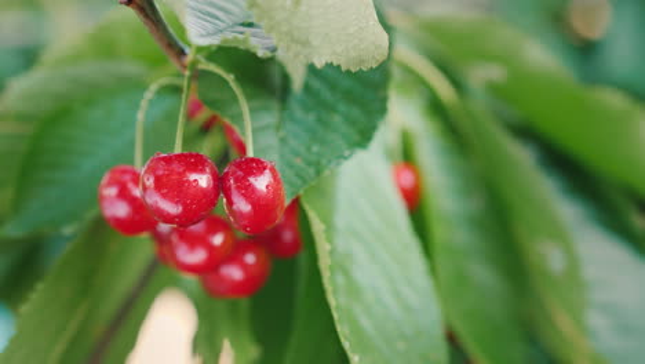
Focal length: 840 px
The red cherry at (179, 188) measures 20 mm across.
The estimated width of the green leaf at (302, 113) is 52 mm.
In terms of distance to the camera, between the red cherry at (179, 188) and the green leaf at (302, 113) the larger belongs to the green leaf.
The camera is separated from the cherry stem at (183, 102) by 214 mm.
